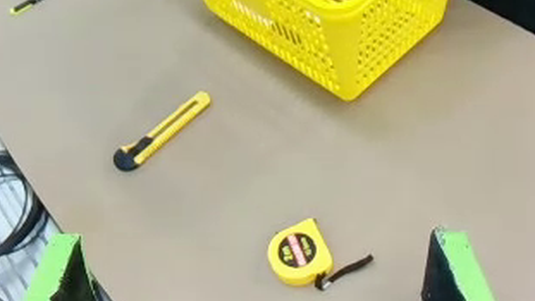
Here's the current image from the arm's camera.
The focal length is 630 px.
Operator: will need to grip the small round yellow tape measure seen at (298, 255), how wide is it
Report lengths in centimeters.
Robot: roughly 6.0 cm
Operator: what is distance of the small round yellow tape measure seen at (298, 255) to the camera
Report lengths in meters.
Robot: The small round yellow tape measure seen at (298, 255) sits about 0.600 m away.
